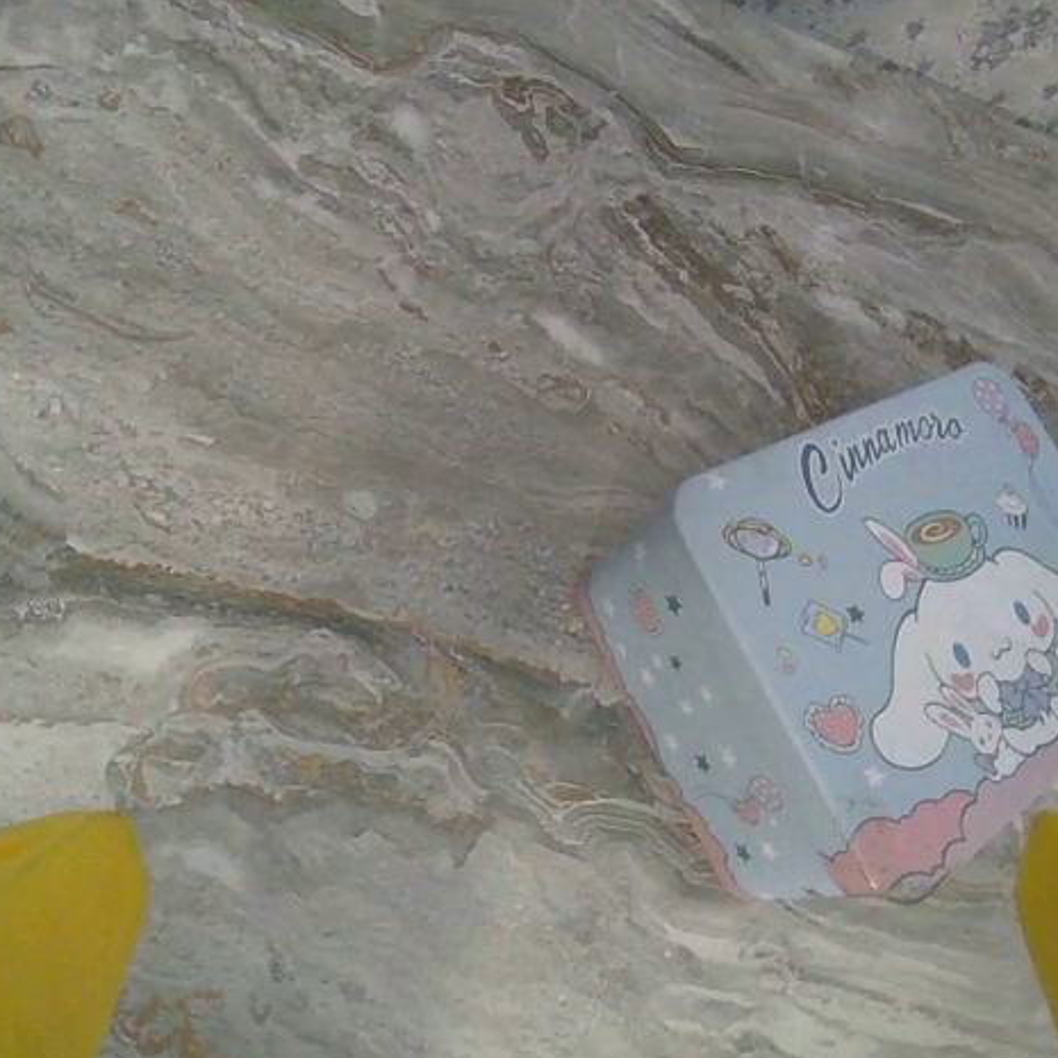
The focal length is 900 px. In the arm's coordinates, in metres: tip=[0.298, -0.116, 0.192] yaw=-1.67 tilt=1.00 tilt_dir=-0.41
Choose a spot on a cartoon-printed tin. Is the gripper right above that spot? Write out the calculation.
Cartoon-printed tin: at (877, 626)
Going straight down, the gripper lands at: (277, 929)
Gap right in the image ~ 0.147 m
Gap up in the image ~ 0.083 m
Image right, in the arm's axes = (cos(yaw), sin(yaw)) = (cos(-1.67), sin(-1.67)) = (-0.099, -0.995)
Image up, in the arm's axes = (-sin(yaw), cos(yaw)) = (0.995, -0.099)
Move = gap right * image right + gap up * image up = 0.147 * (-0.099, -0.995) + 0.083 * (0.995, -0.099) = (0.068, -0.154) m
New position = tip + move = (0.298, -0.116) + (0.068, -0.154) = (0.366, -0.270) m
Distance to move = sqrt(0.068**2 + (-0.154)**2) = 0.168 m
Lined up (within 0.02 m)? 0.168 >= 0.02, so no
